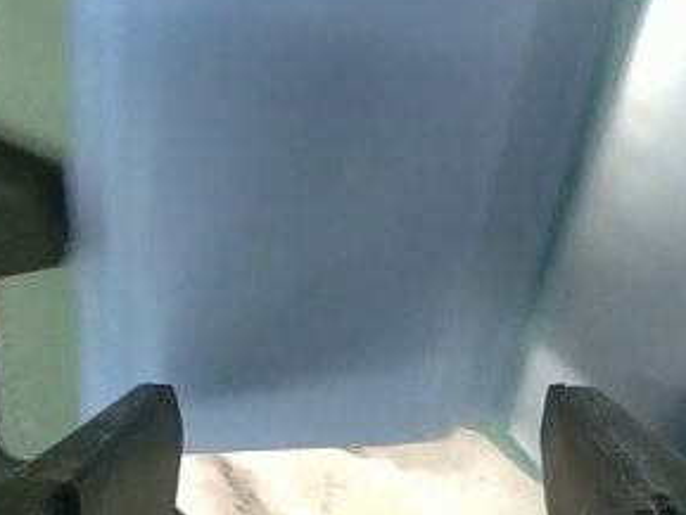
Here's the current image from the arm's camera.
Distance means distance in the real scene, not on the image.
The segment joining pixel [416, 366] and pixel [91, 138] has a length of 0.060 m.
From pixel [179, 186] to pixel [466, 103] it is 0.039 m.
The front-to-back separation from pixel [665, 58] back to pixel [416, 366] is 0.027 m.
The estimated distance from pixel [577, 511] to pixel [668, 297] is 0.038 m.
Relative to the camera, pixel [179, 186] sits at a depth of 0.135 m.
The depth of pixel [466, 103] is 0.133 m.
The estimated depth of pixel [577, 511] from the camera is 0.121 m.
